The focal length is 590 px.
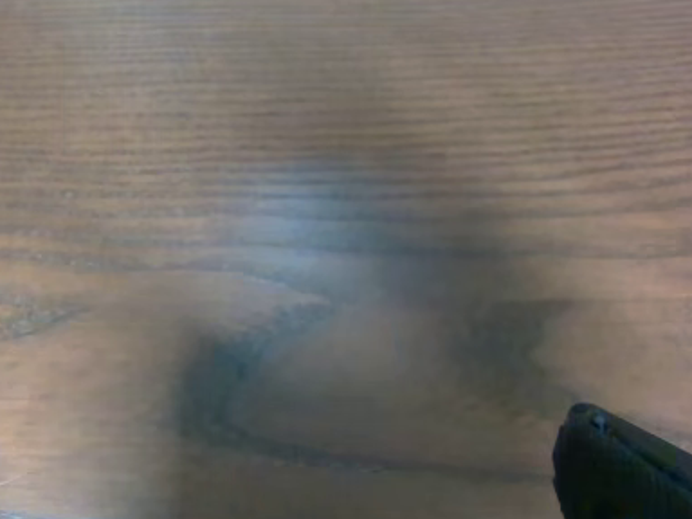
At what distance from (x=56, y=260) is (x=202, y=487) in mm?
87

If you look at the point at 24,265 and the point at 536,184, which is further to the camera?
the point at 536,184

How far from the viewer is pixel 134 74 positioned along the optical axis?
21.8cm

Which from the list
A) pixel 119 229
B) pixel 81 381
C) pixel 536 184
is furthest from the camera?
pixel 536 184

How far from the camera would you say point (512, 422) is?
18.3 cm

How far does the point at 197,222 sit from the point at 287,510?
95 millimetres

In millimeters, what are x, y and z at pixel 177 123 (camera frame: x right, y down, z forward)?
(-63, -51, 212)

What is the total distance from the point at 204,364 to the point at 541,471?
10.3 cm

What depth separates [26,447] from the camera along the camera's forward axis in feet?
0.525

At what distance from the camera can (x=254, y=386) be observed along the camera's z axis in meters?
0.177

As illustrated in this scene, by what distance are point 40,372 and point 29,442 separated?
21 mm

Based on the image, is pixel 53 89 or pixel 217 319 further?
pixel 53 89

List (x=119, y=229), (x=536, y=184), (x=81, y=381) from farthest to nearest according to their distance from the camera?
(x=536, y=184) > (x=119, y=229) > (x=81, y=381)

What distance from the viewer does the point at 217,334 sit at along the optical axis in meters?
0.181

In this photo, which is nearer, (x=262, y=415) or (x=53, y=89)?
(x=262, y=415)

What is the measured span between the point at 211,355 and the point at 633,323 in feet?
0.444

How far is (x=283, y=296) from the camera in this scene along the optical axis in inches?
7.46

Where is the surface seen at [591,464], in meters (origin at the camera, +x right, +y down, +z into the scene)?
(0.036, 0.030, 0.092)

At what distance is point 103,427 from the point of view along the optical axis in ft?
0.543

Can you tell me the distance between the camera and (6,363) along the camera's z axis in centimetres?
16.8

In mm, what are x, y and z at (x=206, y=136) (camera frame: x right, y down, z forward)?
(-52, -46, 211)

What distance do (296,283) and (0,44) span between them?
0.157 m

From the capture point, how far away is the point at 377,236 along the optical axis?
0.203 metres
